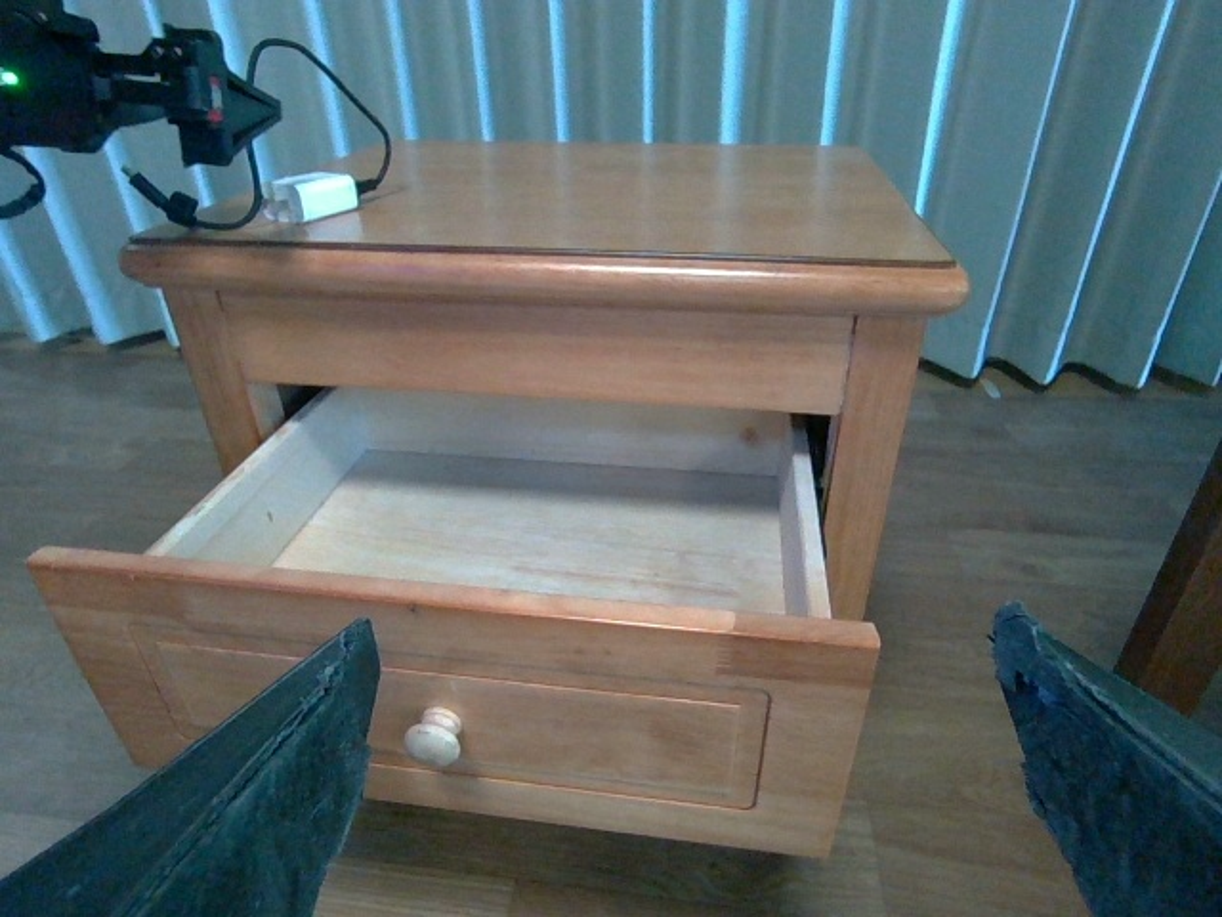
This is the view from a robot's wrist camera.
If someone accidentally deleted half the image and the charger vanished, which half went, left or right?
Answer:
Left
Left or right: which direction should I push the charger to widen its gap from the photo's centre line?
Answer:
Left
